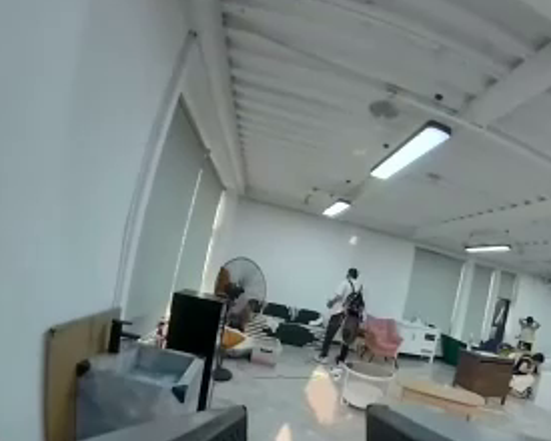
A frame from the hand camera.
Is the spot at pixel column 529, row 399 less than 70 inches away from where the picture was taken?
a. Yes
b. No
b.
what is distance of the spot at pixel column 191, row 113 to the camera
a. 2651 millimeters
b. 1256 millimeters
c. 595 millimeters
a.
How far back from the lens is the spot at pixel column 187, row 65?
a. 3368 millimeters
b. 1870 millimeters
b.
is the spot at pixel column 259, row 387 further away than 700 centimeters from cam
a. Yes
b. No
b.
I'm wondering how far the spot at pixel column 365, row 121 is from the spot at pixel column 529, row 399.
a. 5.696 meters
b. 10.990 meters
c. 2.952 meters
a.
